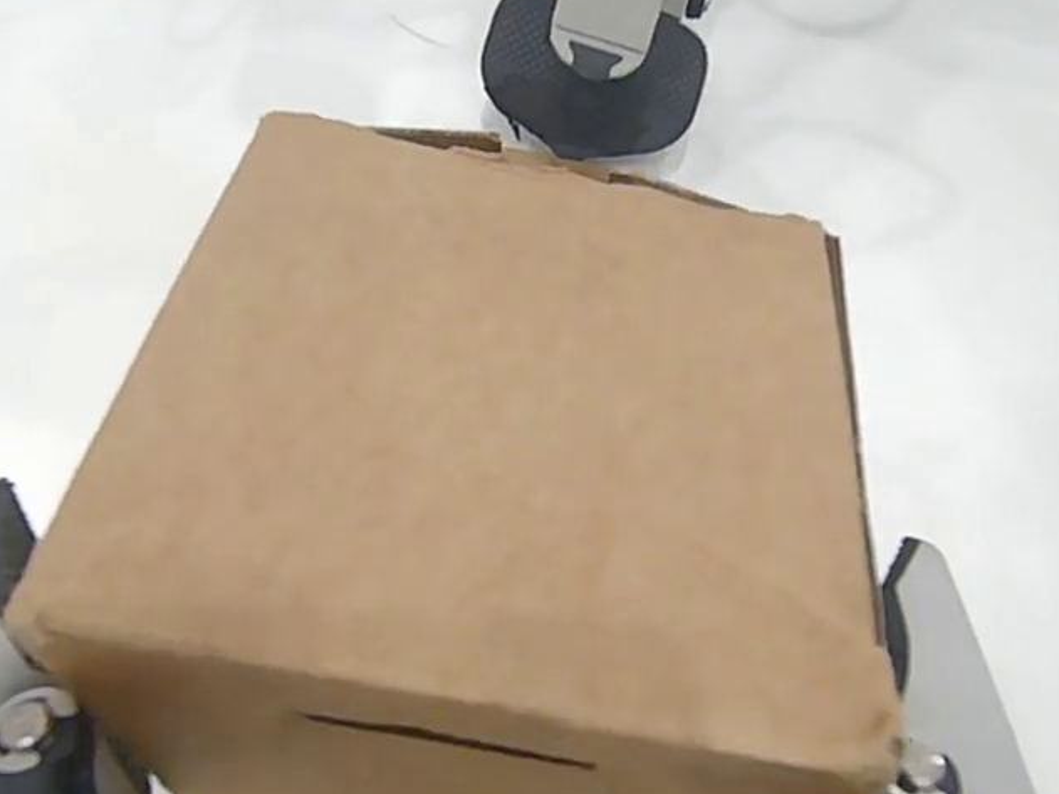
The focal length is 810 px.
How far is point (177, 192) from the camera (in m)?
0.204
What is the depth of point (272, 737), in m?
0.088
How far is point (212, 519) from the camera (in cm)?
8.0
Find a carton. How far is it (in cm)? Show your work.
Position in the image: (480, 477)
Endpoints: (98, 432), (871, 579)
Apparent size = sqrt((871 - 98)^2 + (579 - 432)^2) = 787 px
Actual size ≈ 8.3 cm
Depth = focal length * actual size / apparent size = 810 * 8.3 / 787 = 8.5 cm
